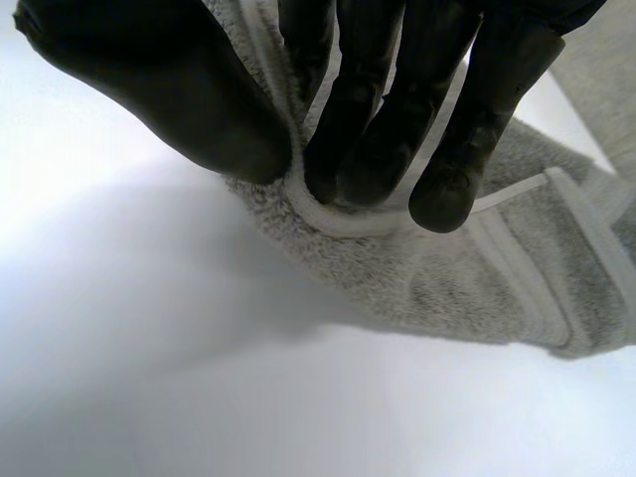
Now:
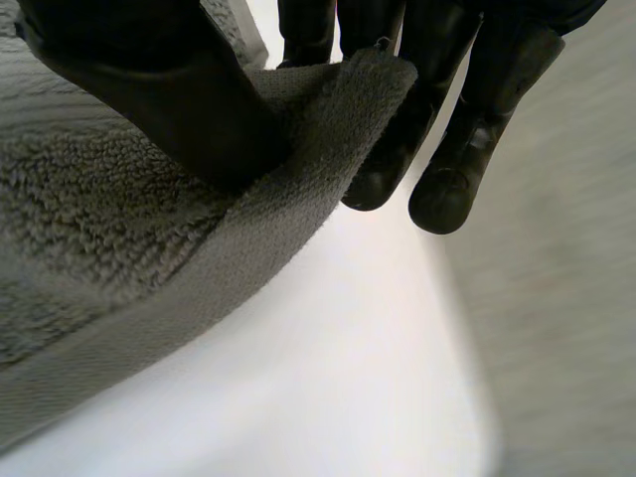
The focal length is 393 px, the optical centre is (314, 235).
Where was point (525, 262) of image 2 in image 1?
out of view
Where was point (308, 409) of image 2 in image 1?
out of view
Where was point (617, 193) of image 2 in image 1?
out of view
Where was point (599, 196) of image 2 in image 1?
out of view
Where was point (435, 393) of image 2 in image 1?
out of view
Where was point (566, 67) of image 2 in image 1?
out of view
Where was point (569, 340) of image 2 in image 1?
out of view
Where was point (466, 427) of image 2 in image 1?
out of view
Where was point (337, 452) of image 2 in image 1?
out of view
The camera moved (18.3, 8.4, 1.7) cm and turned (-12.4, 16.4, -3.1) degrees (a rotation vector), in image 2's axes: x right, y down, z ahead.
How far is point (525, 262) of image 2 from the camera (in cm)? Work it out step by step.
Same point in image 1: out of view, so can't triangulate
Depth by eye ≈ 50.5 cm
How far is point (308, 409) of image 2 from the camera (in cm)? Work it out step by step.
Same point in image 1: out of view, so can't triangulate
Depth by eye ≈ 32.7 cm
